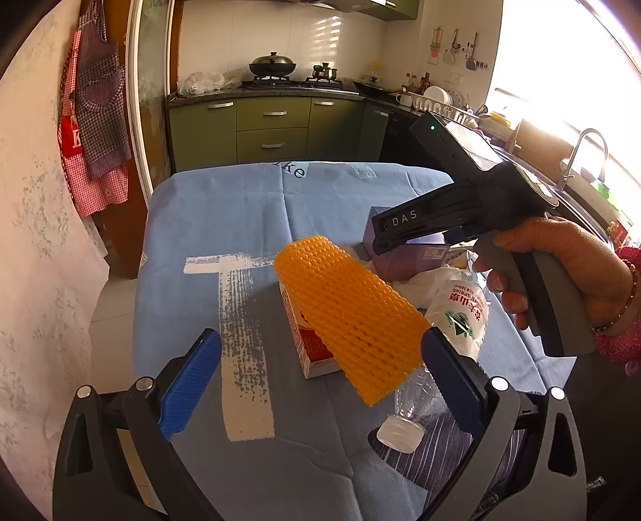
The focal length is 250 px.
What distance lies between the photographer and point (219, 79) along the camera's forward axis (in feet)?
3.986

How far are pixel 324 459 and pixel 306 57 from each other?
219.4 centimetres

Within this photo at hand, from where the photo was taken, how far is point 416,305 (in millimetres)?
235

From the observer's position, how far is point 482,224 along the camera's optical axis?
12.9 centimetres

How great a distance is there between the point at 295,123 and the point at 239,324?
58.55 inches

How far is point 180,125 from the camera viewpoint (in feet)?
3.538

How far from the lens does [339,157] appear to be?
65.58 inches

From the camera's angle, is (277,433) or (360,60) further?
(360,60)

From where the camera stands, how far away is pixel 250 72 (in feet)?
4.443

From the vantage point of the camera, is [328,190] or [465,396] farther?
[328,190]

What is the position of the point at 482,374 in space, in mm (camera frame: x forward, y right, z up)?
(68, 59, -40)

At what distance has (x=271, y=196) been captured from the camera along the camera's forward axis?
376mm

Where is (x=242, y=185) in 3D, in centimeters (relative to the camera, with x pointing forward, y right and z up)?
(38.1, -12.4, 12.9)

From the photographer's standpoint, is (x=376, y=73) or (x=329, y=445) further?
(x=376, y=73)

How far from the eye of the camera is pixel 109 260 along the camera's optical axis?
40.75 inches

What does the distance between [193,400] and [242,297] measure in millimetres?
166

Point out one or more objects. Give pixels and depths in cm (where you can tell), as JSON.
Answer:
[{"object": "red-and-white carton", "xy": [309, 345], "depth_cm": 17.1}, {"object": "crushed plastic bottle", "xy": [457, 317], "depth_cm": 17.4}, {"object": "orange foam net", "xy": [349, 317]}]

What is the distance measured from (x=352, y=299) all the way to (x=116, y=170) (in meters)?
0.981
